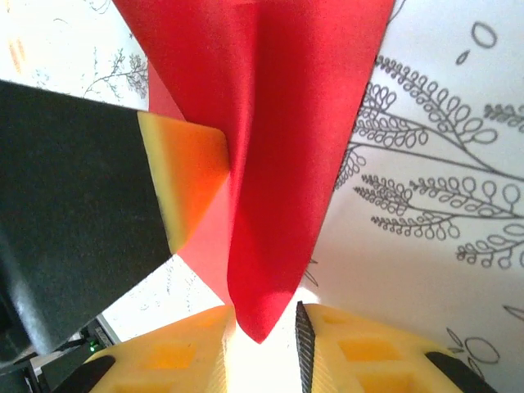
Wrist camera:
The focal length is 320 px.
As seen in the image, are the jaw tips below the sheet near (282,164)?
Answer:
yep
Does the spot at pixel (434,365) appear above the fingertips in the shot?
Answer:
nope
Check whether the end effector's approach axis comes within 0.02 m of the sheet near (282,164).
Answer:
nope
